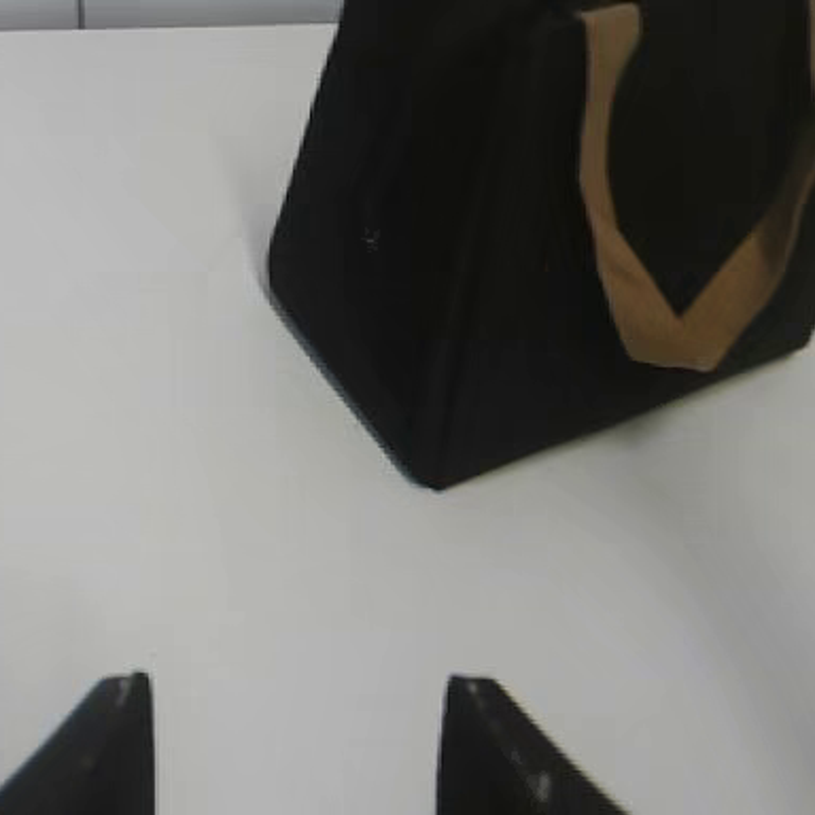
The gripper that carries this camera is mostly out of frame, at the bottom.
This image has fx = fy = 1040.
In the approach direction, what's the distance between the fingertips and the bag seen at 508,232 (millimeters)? Around 279 mm
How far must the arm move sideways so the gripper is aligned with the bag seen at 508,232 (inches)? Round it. 3 in to the right
